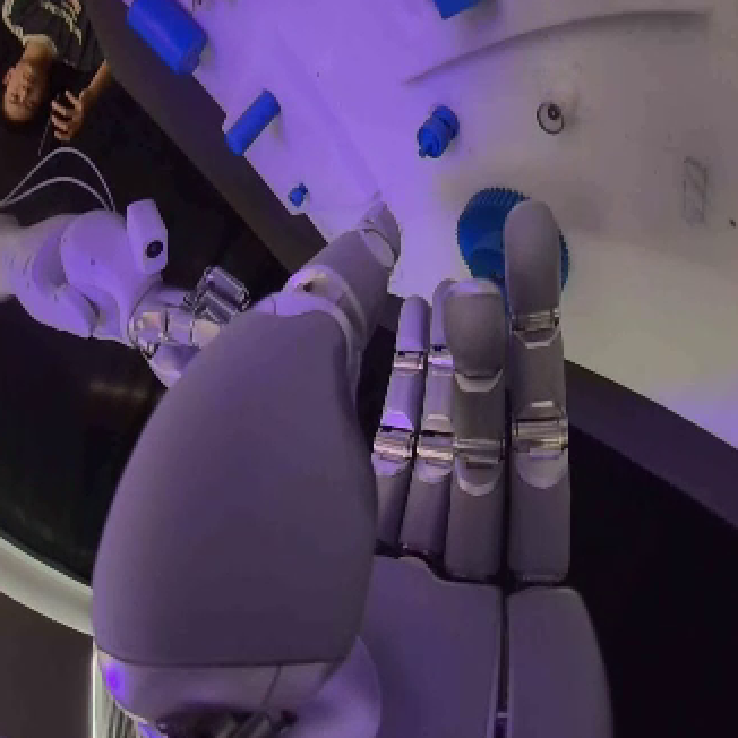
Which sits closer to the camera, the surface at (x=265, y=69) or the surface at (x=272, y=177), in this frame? The surface at (x=265, y=69).
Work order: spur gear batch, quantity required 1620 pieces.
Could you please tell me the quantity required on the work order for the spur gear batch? The quantity required is 1620 pieces.
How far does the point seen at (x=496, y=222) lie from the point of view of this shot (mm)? Estimated at 140 mm.
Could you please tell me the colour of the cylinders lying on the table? The cylinders are blue.
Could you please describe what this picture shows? A robotic hand with jointed fingers reaches towards a pale surface holding several blue parts, with another robotic arm and a person visible at the left.
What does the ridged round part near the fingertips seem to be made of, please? Probably plastic
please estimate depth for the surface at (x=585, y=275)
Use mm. It's about 136 mm away.
